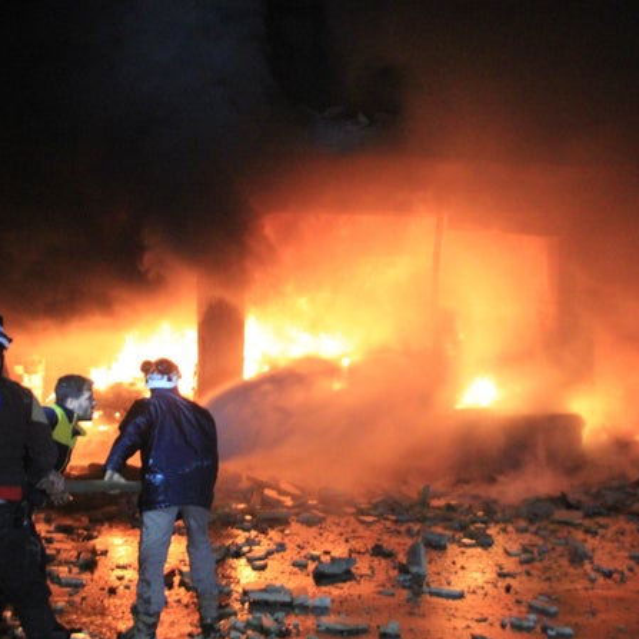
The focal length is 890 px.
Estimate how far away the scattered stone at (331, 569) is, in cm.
718.4
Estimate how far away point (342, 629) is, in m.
5.910
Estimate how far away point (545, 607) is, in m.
6.447
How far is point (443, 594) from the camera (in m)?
6.828
